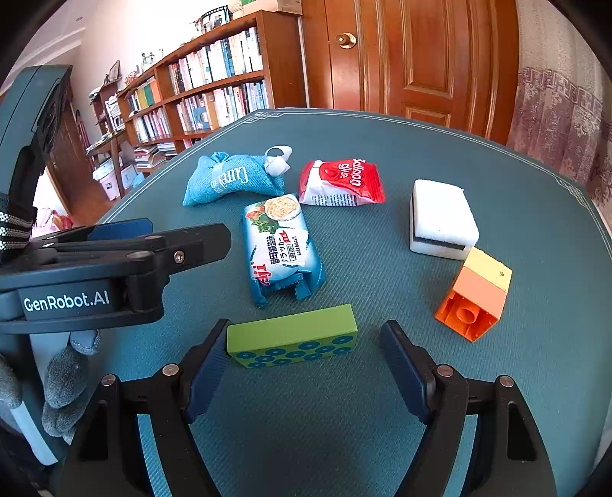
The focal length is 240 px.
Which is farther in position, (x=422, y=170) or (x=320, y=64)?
(x=320, y=64)

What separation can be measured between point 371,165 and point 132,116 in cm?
197.2

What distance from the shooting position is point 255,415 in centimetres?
10.0

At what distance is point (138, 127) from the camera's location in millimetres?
1294

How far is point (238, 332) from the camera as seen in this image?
4.00 inches

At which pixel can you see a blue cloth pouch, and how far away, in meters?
(229,179), 0.192 meters

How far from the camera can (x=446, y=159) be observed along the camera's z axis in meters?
0.24

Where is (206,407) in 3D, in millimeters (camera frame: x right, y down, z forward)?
(-37, 55, 68)

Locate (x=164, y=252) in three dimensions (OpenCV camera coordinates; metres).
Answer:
(-0.053, -0.002, 0.077)

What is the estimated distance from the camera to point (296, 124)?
1.198ft

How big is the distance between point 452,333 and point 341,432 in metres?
0.08

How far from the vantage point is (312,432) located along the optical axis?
9.2 centimetres

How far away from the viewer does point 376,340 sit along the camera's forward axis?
0.12m

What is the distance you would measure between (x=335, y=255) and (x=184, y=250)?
103mm

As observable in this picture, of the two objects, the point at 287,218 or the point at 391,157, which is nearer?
the point at 287,218

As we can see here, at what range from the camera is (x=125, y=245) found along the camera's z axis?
0.207ft

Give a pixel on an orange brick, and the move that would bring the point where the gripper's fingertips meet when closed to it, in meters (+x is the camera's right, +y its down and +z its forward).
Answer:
[474,294], offset (0.083, -0.019, -0.034)

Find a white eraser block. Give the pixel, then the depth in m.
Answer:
[439,218], 0.136 m

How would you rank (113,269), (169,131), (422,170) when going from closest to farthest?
(113,269), (422,170), (169,131)

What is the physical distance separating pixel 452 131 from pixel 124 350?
52.1 cm

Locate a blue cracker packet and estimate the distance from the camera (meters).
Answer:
[281,244], 0.144 meters
